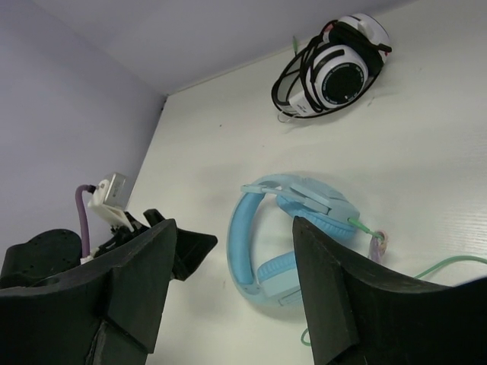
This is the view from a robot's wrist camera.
Input: If this photo were mirrored horizontally, on which side of the gripper would the padded earcup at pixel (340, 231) appear, left or right?
Output: left
Input: Of the two sideways gaps around the padded earcup, is the gap to the left border the smaller one?
Output: no
Input: Once the picture is rotated 180 degrees, which would have the larger top-origin y pixel value, the black-and-white headphones at pixel (340, 62) or the light blue headphones at pixel (307, 198)?
Output: the black-and-white headphones
Input: Treating the image as a 2D array with row 0 at the bottom, is the black-and-white headphones at pixel (340, 62) in a higher-numbered row than the padded earcup?
Output: yes
